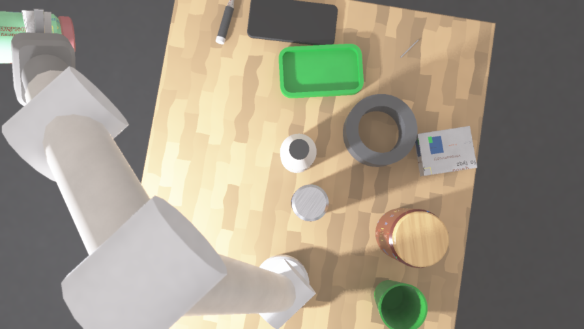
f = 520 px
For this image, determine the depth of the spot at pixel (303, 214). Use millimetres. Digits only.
735
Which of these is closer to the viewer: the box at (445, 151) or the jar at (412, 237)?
jar
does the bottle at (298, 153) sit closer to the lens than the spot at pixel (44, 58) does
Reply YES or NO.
NO.
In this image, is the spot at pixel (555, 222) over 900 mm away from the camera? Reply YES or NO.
YES.
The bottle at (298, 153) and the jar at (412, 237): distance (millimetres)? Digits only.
202
